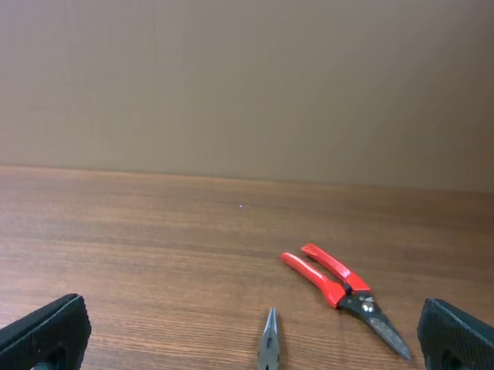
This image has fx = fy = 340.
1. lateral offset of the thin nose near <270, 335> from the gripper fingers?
1.4 cm to the right
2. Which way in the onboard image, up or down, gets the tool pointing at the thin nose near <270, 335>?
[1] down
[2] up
1
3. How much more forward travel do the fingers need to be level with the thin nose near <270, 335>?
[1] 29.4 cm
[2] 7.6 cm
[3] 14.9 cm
3
